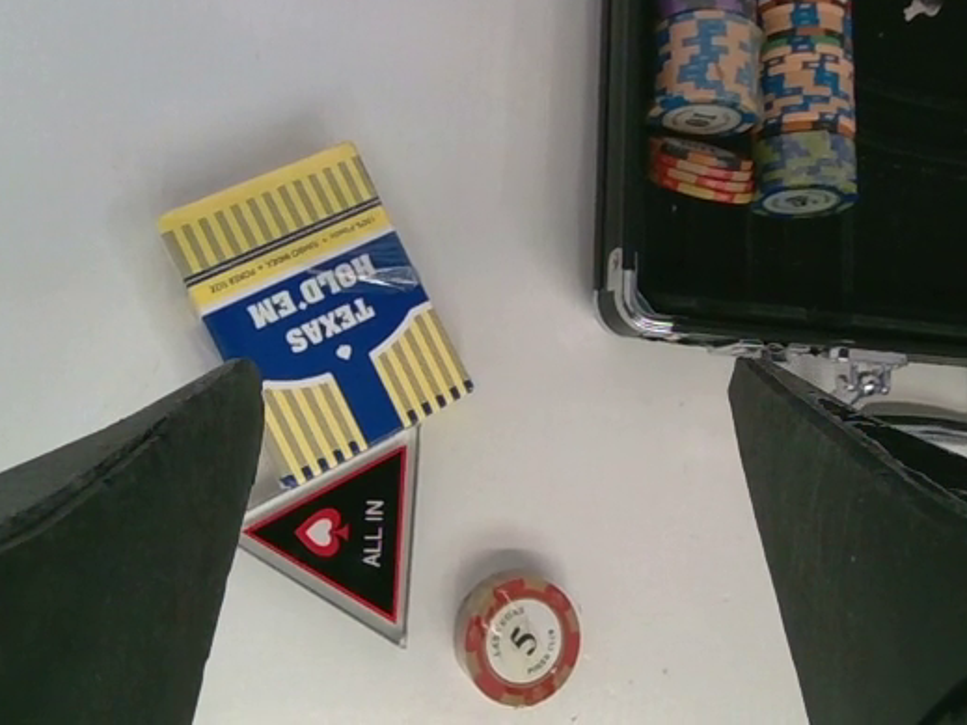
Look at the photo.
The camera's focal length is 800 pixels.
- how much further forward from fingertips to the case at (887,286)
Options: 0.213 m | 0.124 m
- 0.124 m
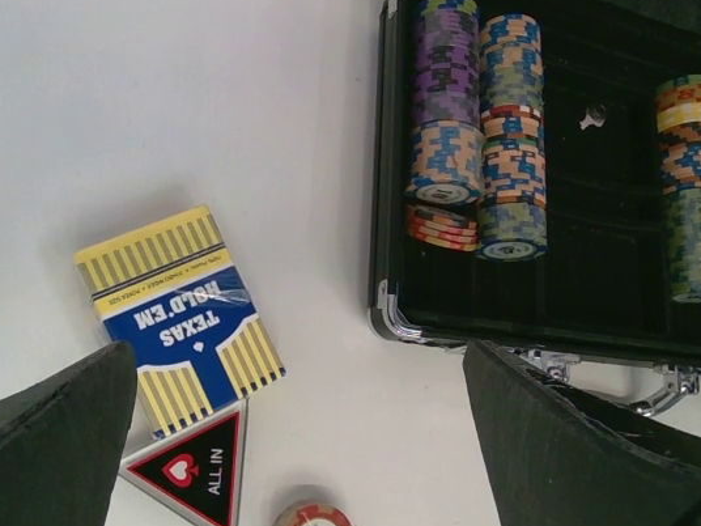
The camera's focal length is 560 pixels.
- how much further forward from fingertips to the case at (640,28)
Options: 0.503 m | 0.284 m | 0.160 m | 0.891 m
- 0.284 m
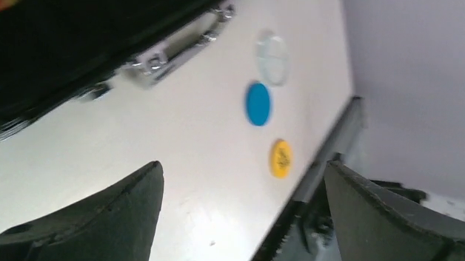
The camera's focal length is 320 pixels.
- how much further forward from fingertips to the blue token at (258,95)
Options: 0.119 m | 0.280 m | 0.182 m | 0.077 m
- 0.182 m
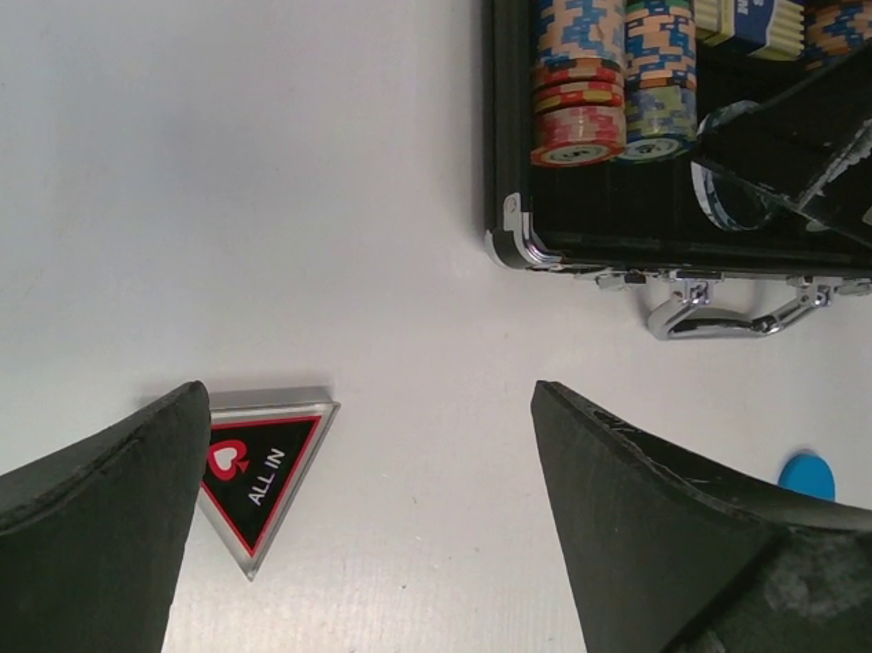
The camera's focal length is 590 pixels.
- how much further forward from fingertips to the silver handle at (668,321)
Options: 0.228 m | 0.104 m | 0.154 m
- 0.104 m
